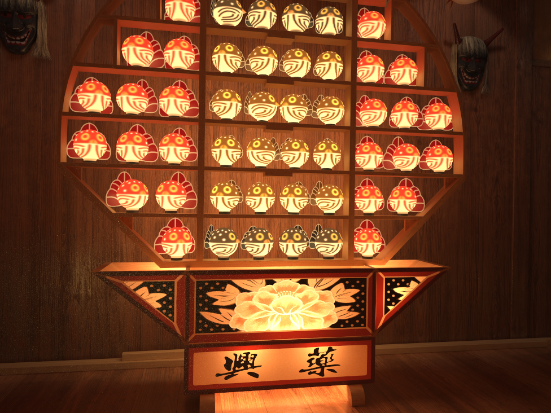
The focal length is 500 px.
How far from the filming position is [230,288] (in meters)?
2.23

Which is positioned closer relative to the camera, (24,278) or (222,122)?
(222,122)

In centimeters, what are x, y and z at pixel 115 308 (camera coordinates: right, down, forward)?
(-90, 58, 289)

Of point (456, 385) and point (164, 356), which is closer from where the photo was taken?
point (456, 385)

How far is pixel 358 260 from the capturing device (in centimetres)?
245

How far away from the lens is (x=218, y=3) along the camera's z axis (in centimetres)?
235

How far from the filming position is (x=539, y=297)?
3.30 metres

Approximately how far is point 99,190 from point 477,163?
7.73 ft

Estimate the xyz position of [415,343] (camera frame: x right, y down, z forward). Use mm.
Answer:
(892, 874, 3135)

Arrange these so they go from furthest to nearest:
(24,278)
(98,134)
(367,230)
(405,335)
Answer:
(405,335) > (24,278) > (367,230) > (98,134)

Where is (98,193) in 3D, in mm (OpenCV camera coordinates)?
(-990, -74, 2868)

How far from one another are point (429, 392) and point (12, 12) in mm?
2913

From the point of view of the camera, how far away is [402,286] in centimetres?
236

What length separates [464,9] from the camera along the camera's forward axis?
320 centimetres

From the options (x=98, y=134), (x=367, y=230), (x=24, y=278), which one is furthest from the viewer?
(x=24, y=278)

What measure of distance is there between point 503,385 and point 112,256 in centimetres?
222

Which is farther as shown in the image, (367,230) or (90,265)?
(90,265)

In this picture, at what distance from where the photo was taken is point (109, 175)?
288 cm

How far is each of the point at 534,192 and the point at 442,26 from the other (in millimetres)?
1273

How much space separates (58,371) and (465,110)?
287 cm

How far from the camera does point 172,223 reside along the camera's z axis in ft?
8.00

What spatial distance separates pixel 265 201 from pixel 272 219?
0.66 metres

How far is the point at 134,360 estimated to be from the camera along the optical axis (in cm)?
280
